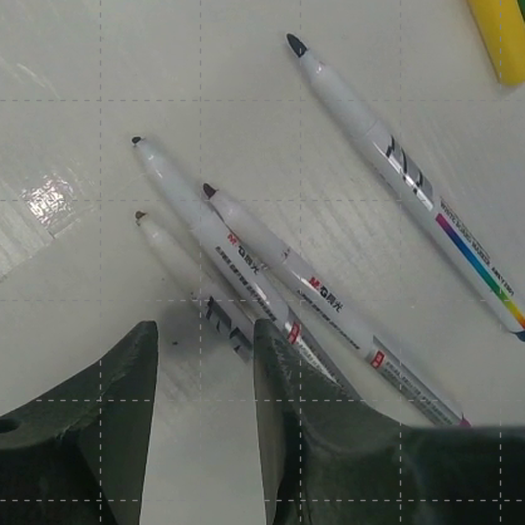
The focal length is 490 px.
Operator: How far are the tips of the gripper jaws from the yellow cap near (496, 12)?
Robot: The gap from the gripper tips to the yellow cap near (496, 12) is around 12.7 cm.
